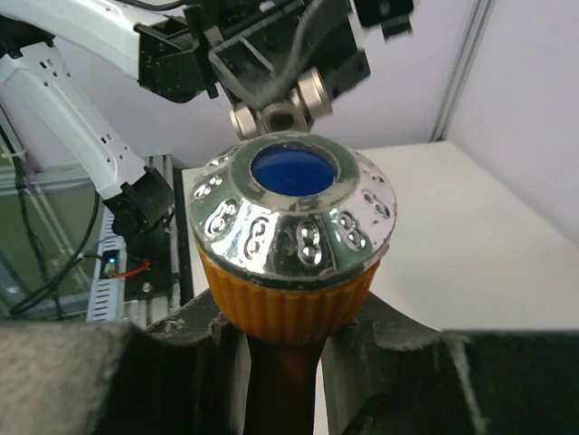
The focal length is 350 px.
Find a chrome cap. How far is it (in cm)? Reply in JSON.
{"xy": [312, 242], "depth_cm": 6.6}
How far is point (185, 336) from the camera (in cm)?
6.7
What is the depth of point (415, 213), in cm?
70.6
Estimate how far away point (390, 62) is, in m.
0.824
